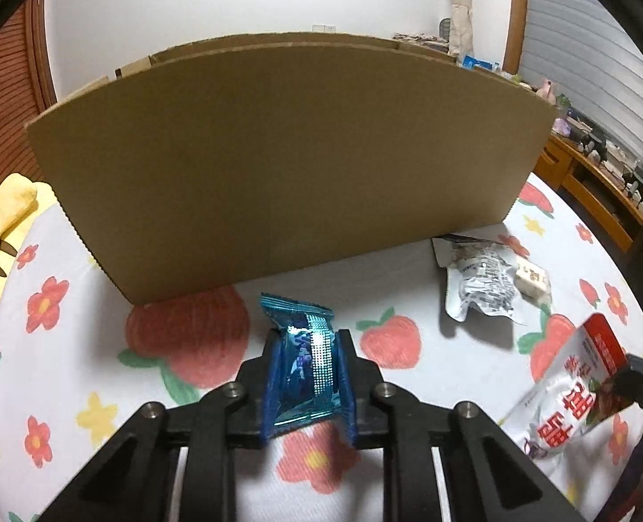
Input: Which of these is closer to the viewer: the surface at x=226, y=104 or the teal snack packet seen at x=307, y=363?
Output: surface at x=226, y=104
Input: Which of these is closer to the viewer: the surface at x=512, y=241 or the surface at x=154, y=197?
Output: surface at x=154, y=197
Input: Which of these is closer to the viewer: the surface at x=225, y=358 or the cardboard box seen at x=291, y=164?
Output: cardboard box seen at x=291, y=164
Input: What depth would a depth sensor at the camera report for the surface at x=329, y=171 in metres?
Output: 0.113
Input: Could you estimate how far the surface at x=372, y=162 is from the camera in metres?
Output: 0.117
Input: How much distance separates the camera from the surface at x=241, y=356 in metres?
Output: 0.126
